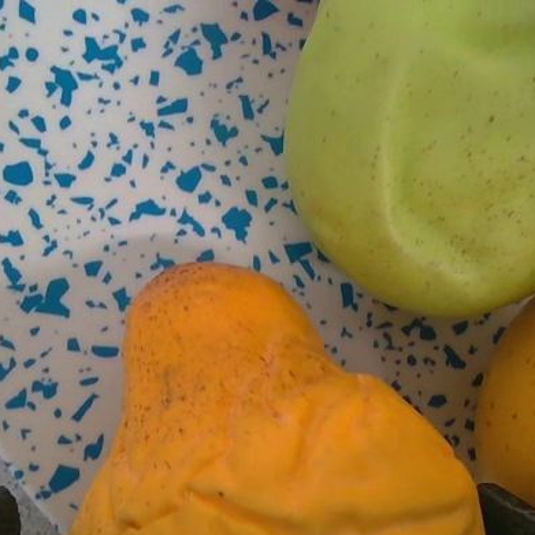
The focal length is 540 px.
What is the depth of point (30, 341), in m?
0.117
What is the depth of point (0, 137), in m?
0.119
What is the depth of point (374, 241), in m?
0.088
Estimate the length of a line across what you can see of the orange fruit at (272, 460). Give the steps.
Physical size ≈ 5.3 cm
Edges: (107, 460), (459, 460)
Apparent size = 459 - 107 = 352 px
